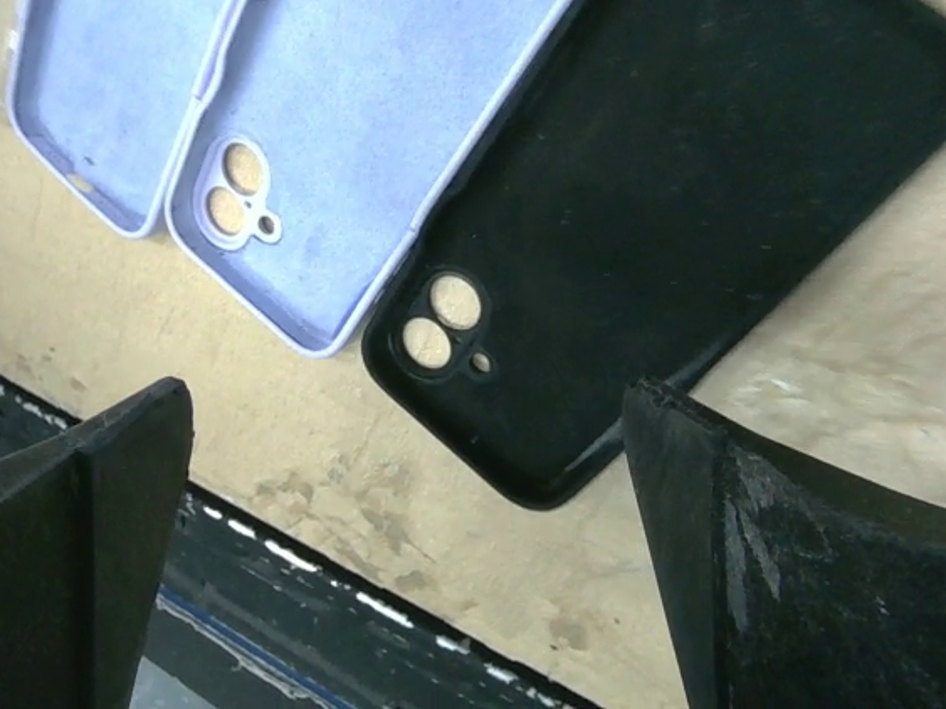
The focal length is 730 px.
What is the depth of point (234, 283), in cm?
23.4
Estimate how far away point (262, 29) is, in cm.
20.2
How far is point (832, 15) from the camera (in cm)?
13.9
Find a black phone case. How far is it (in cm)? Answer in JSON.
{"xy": [750, 86], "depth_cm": 15.1}
